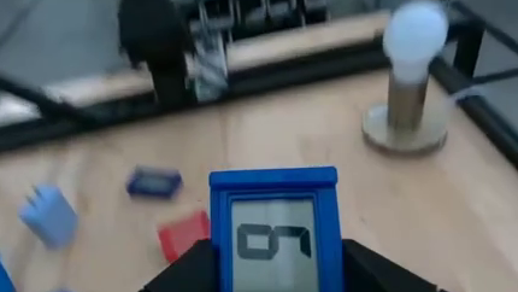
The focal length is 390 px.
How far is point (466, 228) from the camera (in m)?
0.367
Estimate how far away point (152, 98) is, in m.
0.604
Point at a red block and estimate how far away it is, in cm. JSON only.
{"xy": [183, 231], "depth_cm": 39.6}
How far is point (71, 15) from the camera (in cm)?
344.6
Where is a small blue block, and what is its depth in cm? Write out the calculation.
Location: (47, 215)
Opposite edges: (32, 196), (71, 238)
Apparent size = √((71 − 32)² + (238 − 196)²) = 57 px
Actual size ≈ 6.5 cm
Distance = focal length × actual size ÷ apparent size = 390 × 6.5 ÷ 57 = 44.5 cm
